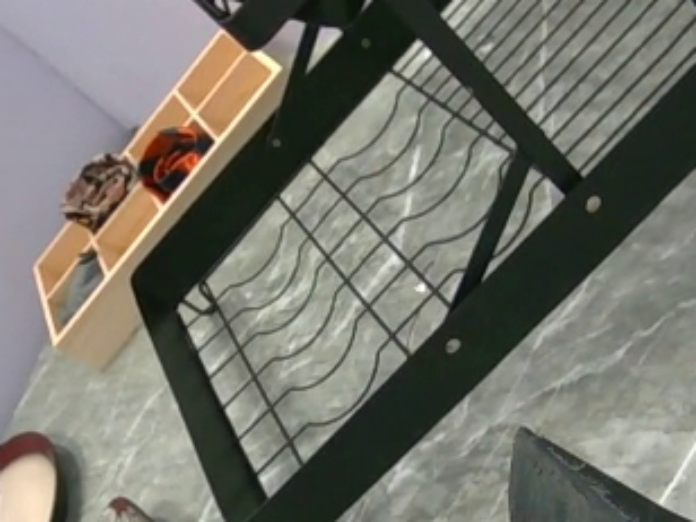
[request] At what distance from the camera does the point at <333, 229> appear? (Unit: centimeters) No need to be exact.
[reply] 66 centimeters
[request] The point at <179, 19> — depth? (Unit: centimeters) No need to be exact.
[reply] 88 centimeters
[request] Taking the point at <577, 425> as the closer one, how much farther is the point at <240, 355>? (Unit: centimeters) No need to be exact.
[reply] 21 centimeters
